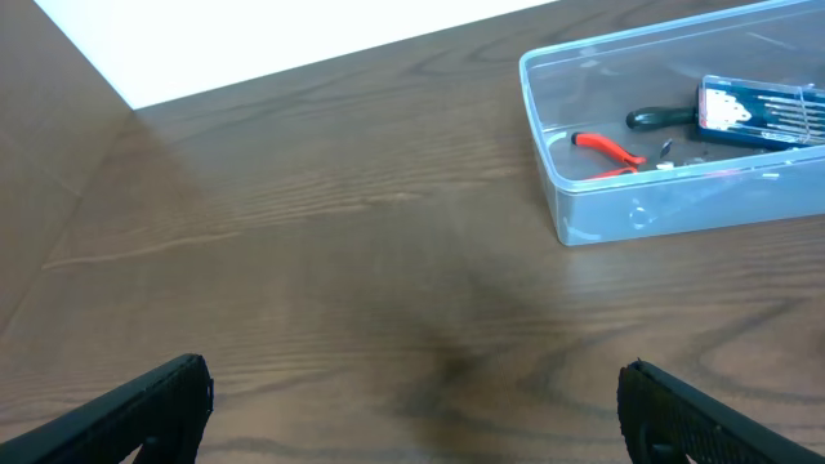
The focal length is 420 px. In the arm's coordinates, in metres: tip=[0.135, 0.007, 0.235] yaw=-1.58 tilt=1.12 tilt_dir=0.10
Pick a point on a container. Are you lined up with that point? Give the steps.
Container: pixel (594, 77)
Spot straight below the gripper: below the picture
Error right in the picture ≈ 0.147 m
Error up in the picture ≈ 0.354 m
Picture right, in the arm's axes = (cos(yaw), sin(yaw)) = (cos(-1.58), sin(-1.58)) = (-0.009, -1.000)
Picture up, in the arm's axes = (-sin(yaw), cos(yaw)) = (1.000, -0.009)
Move = error right · picture right + error up · picture up = 0.147 · (-0.009, -1.000) + 0.354 · (1.000, -0.009) = (0.353, -0.150) m
New position = tip + move = (0.135, 0.007) + (0.353, -0.150) = (0.488, -0.143) m
Distance to move = √(0.353² + (-0.150)²) = 0.384 m
Lined up (within 0.02 m)? 0.384 ≥ 0.02, so no
